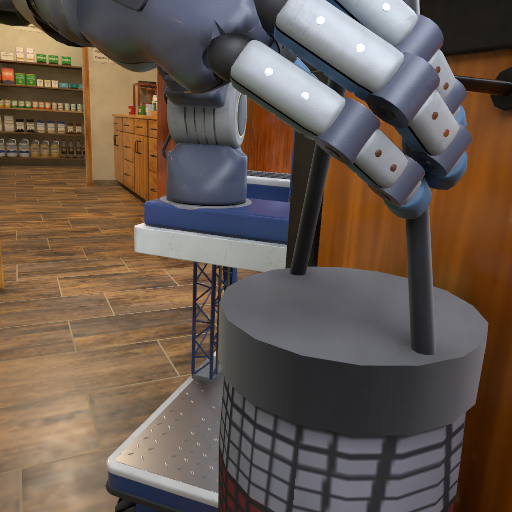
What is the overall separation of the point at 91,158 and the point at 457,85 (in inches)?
242.15

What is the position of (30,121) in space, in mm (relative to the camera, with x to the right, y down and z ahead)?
(-3341, -1993, 7285)

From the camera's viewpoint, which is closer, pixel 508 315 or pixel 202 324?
pixel 508 315

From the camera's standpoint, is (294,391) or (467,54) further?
(467,54)

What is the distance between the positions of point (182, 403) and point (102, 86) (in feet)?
17.503

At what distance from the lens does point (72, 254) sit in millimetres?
3021

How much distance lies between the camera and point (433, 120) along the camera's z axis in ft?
0.423

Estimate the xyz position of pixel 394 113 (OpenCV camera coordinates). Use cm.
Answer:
(3.5, -3.6, 12.6)

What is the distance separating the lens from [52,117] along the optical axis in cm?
763.3

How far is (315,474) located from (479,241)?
0.134 m

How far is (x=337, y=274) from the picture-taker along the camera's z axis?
0.241m

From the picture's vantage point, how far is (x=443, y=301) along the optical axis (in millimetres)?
209

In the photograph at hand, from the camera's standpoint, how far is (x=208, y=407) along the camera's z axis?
46.22 inches

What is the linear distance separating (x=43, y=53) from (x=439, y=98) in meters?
8.465

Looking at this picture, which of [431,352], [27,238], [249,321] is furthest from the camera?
[27,238]

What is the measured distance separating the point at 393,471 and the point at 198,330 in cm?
190.4

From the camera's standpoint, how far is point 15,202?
15.101ft

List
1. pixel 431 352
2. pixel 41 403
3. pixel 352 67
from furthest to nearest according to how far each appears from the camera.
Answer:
pixel 41 403 → pixel 431 352 → pixel 352 67

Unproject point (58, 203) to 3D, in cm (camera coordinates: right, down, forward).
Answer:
(-187.6, -49.9, 467.0)

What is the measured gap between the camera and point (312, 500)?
17.0cm

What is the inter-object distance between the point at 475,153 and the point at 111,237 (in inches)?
135.87

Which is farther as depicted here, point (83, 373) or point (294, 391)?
point (83, 373)

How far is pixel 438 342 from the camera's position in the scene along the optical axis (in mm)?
170
